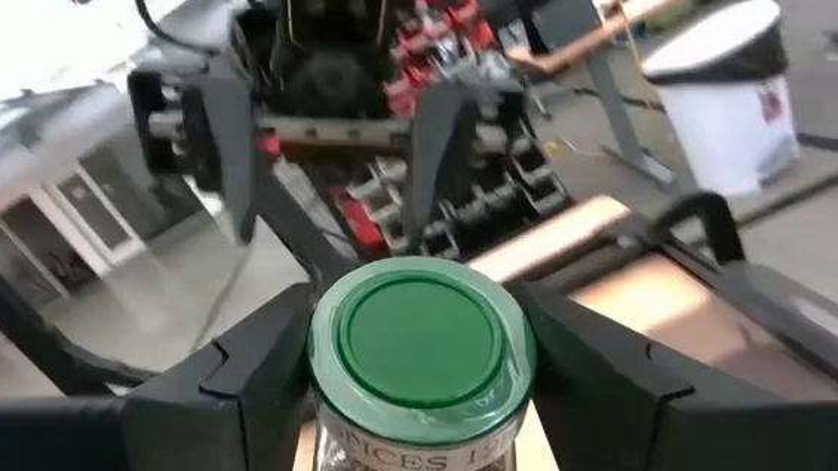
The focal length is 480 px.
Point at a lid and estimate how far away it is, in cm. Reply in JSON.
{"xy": [737, 24], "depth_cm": 170.1}
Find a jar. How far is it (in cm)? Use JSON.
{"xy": [420, 341], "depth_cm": 9.1}
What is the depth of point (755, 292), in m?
0.382
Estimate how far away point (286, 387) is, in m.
0.082
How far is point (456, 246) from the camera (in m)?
2.318
